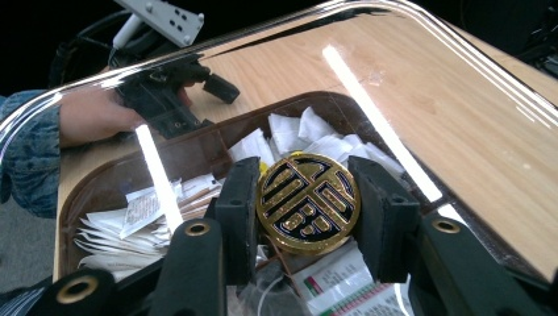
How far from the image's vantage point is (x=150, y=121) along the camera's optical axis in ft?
0.89

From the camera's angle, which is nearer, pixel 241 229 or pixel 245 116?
pixel 241 229

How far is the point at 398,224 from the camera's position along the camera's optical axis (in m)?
0.07

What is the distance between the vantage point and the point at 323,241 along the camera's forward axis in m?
0.08

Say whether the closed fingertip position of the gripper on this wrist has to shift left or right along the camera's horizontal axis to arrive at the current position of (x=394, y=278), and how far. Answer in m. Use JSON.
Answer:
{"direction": "right", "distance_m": 0.022}

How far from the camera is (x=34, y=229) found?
3.165 ft

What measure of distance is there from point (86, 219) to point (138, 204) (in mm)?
37

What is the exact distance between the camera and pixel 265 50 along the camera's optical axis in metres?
0.45

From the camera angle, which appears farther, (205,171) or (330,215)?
(205,171)

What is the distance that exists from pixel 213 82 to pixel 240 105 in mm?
43

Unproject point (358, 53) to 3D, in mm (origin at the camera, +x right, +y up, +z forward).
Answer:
(121, 157, 430)

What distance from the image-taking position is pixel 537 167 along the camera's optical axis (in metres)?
0.28

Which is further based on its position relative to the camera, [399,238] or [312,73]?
[312,73]

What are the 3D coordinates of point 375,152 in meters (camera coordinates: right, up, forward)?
(0.082, 0.005, 0.242)

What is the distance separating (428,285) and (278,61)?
15.75 inches

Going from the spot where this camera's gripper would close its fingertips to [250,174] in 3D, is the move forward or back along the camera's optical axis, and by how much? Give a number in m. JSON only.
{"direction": "back", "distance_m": 0.024}

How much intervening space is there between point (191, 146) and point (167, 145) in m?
0.02

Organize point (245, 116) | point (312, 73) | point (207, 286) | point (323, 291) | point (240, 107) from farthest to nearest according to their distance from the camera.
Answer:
point (312, 73) > point (240, 107) > point (245, 116) > point (323, 291) > point (207, 286)

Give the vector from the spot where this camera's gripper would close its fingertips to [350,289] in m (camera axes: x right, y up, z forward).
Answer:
(0.037, -0.076, 0.068)

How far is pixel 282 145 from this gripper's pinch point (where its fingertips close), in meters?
0.14

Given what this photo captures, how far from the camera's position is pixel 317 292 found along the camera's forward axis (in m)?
0.20

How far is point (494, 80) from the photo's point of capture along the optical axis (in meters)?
0.38

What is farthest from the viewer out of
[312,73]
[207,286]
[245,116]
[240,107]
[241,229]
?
[312,73]

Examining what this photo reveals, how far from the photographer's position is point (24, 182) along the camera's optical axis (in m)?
0.28

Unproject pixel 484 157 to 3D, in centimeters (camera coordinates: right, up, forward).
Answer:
(21.5, 0.0, 29.6)

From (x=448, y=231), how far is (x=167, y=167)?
23.5 centimetres

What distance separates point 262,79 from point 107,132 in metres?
0.20
